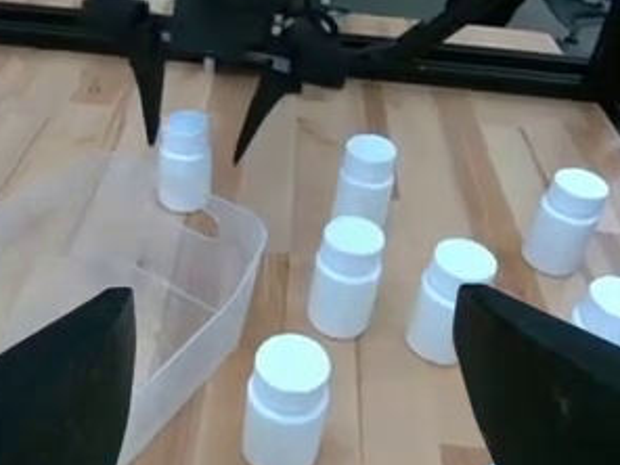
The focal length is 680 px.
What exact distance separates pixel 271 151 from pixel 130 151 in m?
0.123

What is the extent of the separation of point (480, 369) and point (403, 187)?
0.485 meters

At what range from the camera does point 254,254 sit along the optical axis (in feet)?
1.292

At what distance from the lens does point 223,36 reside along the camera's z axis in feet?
1.294

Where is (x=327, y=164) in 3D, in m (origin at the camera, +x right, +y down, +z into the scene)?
(0.014, -0.060, 0.597)

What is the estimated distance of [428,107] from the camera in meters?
0.706

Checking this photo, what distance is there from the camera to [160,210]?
51.2 cm

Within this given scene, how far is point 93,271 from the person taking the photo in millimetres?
451

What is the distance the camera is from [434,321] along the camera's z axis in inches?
16.23

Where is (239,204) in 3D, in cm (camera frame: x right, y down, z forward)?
(-5.6, -2.3, 53.5)

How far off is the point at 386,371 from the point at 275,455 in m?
0.104

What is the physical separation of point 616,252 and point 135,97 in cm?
44.3

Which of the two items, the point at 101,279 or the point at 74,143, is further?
the point at 74,143

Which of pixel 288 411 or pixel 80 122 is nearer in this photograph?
pixel 288 411

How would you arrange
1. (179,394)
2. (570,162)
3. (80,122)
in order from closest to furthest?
1. (179,394)
2. (80,122)
3. (570,162)

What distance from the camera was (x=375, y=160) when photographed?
0.476 meters

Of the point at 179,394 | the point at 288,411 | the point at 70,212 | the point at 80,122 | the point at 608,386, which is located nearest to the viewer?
the point at 608,386

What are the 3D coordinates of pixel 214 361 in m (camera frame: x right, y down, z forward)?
(-0.056, 0.074, 0.395)

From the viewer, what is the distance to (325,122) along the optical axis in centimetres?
65.6

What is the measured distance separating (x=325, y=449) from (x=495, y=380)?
29.1 centimetres

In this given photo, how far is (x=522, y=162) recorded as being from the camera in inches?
25.21

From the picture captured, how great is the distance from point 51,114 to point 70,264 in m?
0.218

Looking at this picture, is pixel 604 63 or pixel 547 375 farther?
pixel 604 63
